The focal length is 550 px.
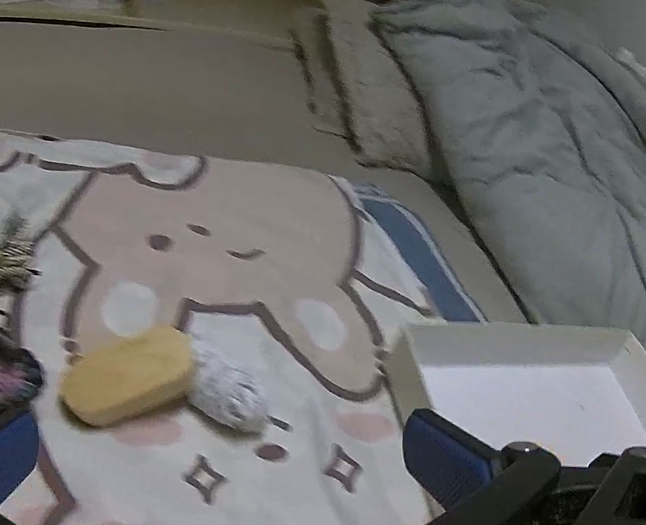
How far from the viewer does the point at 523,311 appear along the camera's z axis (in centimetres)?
66.5

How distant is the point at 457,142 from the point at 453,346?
1.332 feet

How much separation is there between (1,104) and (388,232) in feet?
1.748

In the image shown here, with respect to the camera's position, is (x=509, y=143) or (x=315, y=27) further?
(x=315, y=27)

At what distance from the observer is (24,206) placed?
47.7 centimetres

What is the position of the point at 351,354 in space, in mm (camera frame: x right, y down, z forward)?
(25, 78, 474)

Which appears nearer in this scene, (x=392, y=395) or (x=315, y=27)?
(x=392, y=395)

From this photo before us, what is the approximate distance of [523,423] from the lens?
1.519ft

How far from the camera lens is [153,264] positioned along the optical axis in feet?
1.562

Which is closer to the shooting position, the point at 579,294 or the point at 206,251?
the point at 206,251

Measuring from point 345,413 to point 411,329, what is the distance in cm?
8.7

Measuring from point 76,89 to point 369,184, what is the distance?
0.455 metres

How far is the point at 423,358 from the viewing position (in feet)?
1.553

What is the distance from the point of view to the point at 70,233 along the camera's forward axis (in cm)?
46.7

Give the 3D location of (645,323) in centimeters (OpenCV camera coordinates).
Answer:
(37.8, 6.4, 56.0)

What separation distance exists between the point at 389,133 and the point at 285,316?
478mm

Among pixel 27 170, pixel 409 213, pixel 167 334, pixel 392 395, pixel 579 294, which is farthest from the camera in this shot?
pixel 409 213

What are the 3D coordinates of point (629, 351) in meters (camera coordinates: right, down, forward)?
(0.352, 0.094, 0.553)

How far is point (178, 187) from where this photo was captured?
22.98 inches

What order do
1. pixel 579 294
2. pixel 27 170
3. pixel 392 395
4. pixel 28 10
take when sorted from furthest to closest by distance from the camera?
pixel 28 10, pixel 579 294, pixel 27 170, pixel 392 395

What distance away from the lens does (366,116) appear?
863mm

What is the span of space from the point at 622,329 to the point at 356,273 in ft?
1.063

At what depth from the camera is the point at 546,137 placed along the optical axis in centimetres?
78.0
